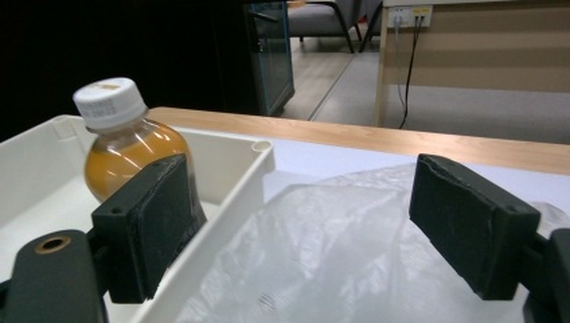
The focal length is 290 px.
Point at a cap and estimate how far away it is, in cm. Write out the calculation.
Pixel: (108, 100)
Endpoints: (82, 116), (136, 89)
Span in the image = √((136 - 82)² + (116 - 89)²) = 60 px
Real span ≈ 2.9 cm
Distance = focal length × real span / span in the image = 290 × 2.9 / 60 = 14.0 cm
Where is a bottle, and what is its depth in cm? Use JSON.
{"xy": [135, 140], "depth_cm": 15.7}
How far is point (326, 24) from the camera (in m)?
2.979
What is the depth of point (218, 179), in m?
0.301
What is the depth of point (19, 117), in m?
0.959
